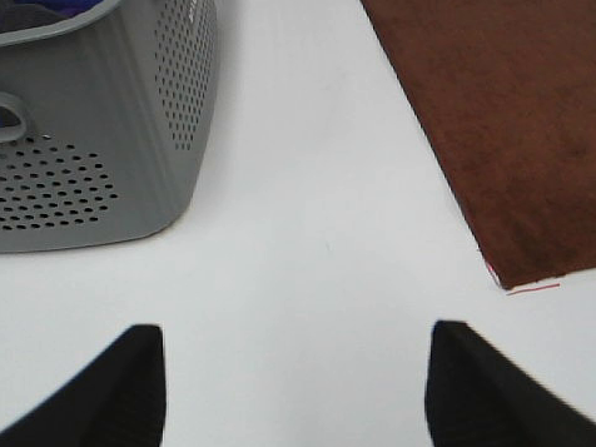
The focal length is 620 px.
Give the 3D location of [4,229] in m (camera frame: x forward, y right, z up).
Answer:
(0.446, -0.211, -0.004)

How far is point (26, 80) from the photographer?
33.7cm

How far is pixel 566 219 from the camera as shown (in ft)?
1.49

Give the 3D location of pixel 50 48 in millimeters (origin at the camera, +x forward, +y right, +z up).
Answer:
(323, -130, 92)

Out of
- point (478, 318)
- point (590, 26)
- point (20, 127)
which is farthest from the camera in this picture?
point (590, 26)

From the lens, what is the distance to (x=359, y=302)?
16.72 inches

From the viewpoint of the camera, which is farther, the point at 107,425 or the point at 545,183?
the point at 545,183

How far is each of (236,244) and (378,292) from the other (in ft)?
0.37

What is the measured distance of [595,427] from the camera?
0.08 metres

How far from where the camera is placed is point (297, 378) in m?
0.39

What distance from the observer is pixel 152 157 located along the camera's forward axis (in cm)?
41.4

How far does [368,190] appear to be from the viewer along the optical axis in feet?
1.60

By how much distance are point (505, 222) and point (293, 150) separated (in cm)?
17.9

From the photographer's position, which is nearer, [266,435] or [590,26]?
[266,435]

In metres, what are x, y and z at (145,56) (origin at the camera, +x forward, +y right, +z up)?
(0.377, -0.093, 0.102)

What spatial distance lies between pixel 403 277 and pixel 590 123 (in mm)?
219

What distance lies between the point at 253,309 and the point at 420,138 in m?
0.21

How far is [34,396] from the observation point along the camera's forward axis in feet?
1.32

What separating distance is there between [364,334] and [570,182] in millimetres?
205

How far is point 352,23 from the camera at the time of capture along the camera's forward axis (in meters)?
0.63

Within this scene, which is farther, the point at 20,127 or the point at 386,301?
the point at 386,301

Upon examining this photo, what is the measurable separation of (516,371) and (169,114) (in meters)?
0.37

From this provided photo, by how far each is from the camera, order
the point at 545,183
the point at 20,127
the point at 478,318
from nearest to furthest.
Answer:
the point at 20,127 → the point at 478,318 → the point at 545,183
